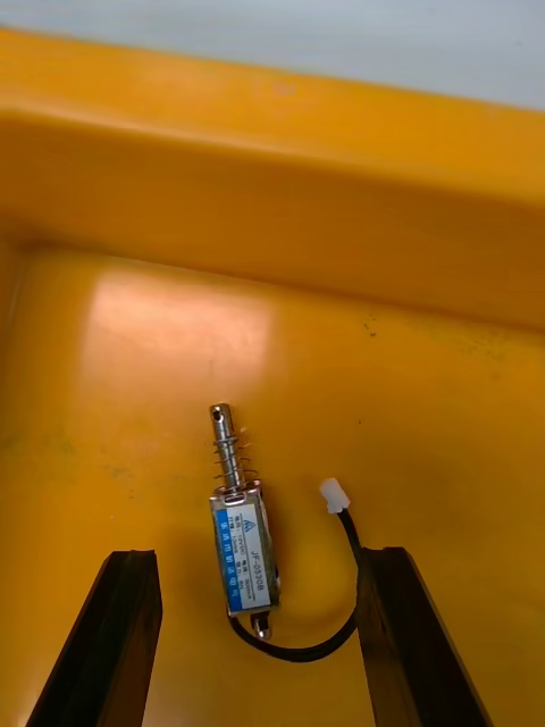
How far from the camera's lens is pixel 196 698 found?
124mm

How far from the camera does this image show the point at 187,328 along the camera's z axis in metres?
0.13

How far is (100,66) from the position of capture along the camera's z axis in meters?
0.07

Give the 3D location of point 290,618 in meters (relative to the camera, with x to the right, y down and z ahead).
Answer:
(0.008, 0.075, 0.125)

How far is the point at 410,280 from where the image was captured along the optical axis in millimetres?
110

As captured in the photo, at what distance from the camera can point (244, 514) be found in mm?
118

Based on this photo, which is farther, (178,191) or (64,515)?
(64,515)

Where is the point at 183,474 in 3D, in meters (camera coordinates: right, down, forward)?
(-0.023, 0.036, 0.130)

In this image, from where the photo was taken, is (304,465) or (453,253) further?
(304,465)

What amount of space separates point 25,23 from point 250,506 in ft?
0.57

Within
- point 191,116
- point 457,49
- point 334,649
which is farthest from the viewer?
point 457,49

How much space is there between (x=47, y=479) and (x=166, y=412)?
41mm

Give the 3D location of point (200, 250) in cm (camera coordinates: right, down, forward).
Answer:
(-1.6, -2.7, 11.8)

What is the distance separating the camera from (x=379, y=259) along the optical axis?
10.2 centimetres

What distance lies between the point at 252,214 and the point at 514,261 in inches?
2.15

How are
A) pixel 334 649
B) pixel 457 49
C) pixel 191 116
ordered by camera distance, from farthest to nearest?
1. pixel 457 49
2. pixel 334 649
3. pixel 191 116

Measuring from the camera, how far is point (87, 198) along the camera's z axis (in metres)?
0.10

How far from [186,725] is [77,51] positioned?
6.44 inches

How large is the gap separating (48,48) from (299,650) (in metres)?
0.15

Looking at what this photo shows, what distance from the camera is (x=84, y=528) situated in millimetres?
130

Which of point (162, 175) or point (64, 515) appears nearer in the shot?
point (162, 175)

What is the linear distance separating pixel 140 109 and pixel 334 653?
14.0 cm

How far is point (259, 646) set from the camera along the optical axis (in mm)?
124
